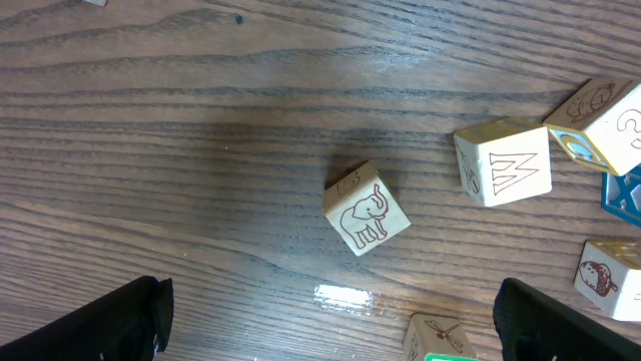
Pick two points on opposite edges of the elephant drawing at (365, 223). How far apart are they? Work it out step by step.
Physical size: about 2.2 cm
Edge pixels: (350, 235), (387, 206)
Size in the image = sqrt((387 - 350)^2 + (235 - 206)^2) = 47 px
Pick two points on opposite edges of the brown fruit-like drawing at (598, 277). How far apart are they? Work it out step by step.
Physical size: about 1.5 cm
Edge pixels: (585, 283), (610, 272)
Size in the image = sqrt((610 - 585)^2 + (283 - 272)^2) = 27 px
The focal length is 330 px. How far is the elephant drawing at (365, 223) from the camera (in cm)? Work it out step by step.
Distance from the camera = focal length * physical size / size in the image = 330 * 2.2 / 47 = 15.4 cm
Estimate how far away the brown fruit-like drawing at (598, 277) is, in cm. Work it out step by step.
Distance from the camera = focal length * physical size / size in the image = 330 * 1.5 / 27 = 18.3 cm
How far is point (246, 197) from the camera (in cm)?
18.1
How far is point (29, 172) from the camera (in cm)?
17.8
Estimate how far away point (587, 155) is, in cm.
15.1
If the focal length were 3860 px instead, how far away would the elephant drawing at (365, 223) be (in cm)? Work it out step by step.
Distance from the camera = focal length * physical size / size in the image = 3860 * 2.2 / 47 = 180.7 cm
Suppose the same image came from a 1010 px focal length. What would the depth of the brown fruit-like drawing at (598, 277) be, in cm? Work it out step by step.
Distance from the camera = focal length * physical size / size in the image = 1010 * 1.5 / 27 = 56.1 cm
